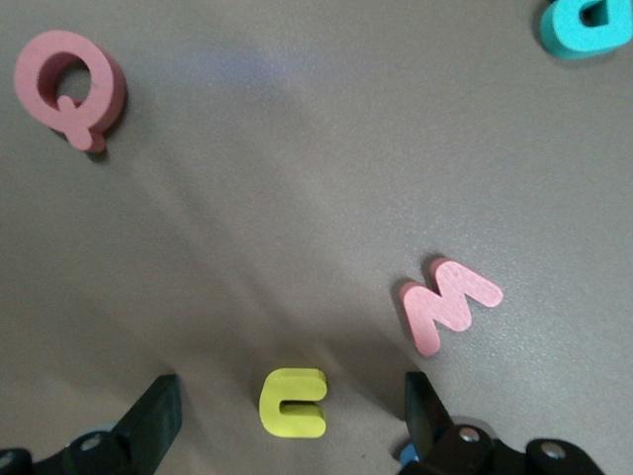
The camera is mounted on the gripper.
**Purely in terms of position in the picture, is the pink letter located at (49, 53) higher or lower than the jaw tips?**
higher

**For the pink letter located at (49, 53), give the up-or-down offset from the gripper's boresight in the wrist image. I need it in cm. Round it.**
12 up

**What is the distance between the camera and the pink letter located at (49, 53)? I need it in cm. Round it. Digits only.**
13

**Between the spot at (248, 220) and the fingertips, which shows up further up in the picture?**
the spot at (248, 220)

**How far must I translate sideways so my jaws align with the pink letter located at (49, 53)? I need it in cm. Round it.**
8 to the left

